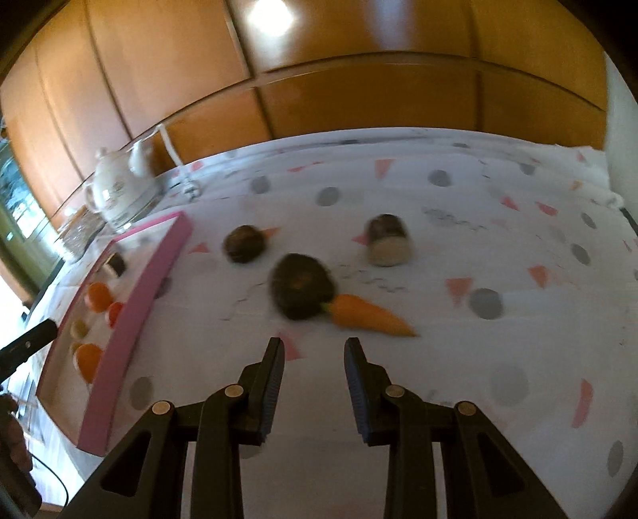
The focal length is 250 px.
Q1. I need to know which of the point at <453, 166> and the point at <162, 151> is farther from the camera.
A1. point at <162, 151>

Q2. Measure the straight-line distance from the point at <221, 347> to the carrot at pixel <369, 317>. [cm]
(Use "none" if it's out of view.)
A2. 10.9

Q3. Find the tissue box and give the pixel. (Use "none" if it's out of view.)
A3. none

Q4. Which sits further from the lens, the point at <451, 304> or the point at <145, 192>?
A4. point at <145, 192>

